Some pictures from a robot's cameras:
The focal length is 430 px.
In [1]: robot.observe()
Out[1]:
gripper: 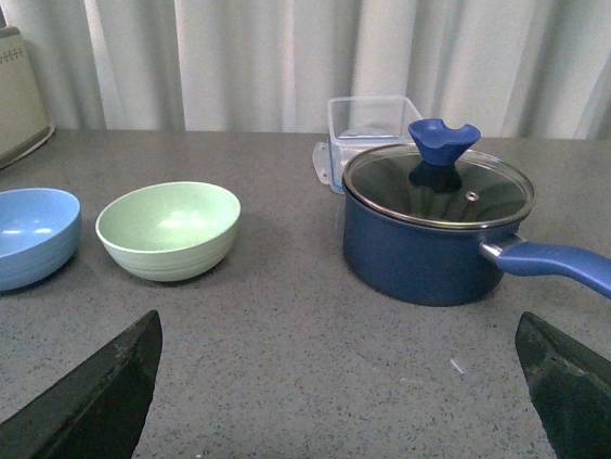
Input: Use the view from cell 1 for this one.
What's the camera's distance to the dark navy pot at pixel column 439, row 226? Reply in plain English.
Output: Its depth is about 13.0 inches.
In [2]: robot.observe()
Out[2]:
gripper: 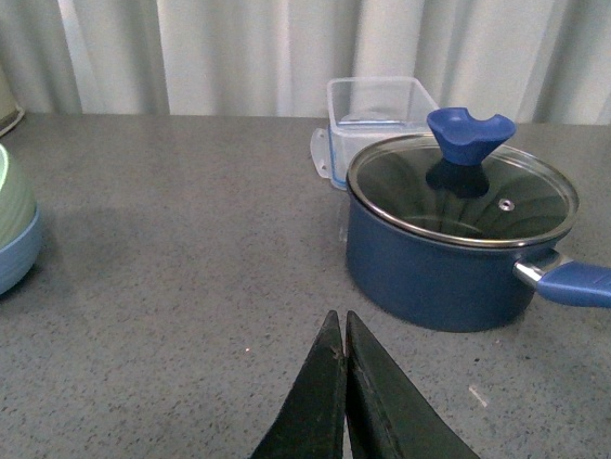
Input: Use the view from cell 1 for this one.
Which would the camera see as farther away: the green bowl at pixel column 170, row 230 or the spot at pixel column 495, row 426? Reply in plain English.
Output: Farther: the green bowl at pixel column 170, row 230
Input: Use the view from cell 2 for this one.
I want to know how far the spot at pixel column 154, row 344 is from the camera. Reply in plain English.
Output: 12.1 inches, roughly.
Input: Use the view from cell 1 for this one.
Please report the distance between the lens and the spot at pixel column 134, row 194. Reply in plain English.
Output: About 17.4 inches.
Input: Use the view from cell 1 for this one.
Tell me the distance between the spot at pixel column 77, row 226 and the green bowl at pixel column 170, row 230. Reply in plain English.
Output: 3.7 inches or so.
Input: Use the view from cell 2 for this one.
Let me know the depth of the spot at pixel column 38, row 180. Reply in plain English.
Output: The camera is 20.3 inches from the spot at pixel column 38, row 180.
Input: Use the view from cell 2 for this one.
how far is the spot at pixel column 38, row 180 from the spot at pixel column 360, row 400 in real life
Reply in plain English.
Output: I'd say 22.1 inches.
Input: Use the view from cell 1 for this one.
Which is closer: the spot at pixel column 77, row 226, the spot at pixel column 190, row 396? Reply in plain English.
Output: The nearer one is the spot at pixel column 190, row 396.
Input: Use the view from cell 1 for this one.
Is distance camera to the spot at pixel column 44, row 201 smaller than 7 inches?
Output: Nope
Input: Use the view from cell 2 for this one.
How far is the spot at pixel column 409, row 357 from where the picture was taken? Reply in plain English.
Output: The depth is 11.9 inches.
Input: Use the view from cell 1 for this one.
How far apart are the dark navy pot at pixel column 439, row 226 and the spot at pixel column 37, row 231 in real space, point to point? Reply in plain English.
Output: The distance is about 16.1 inches.
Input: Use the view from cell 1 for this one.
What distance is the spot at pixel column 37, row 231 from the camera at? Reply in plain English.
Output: 17.9 inches, roughly.
